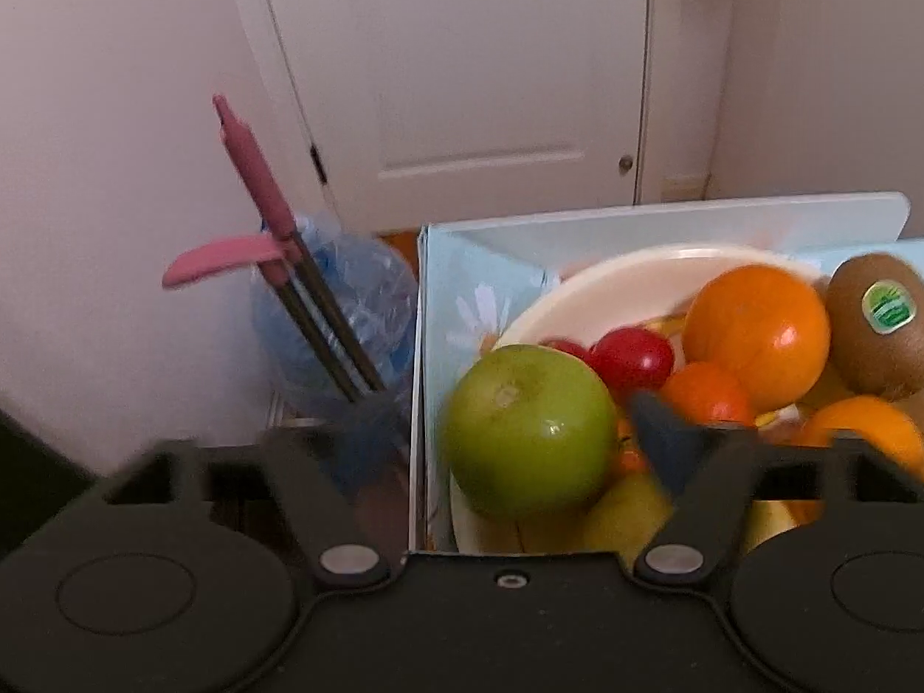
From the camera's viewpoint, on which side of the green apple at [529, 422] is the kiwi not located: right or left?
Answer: left
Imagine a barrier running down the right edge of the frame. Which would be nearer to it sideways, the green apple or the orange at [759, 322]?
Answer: the orange
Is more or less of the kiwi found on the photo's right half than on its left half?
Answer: more
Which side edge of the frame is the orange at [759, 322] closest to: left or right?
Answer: right
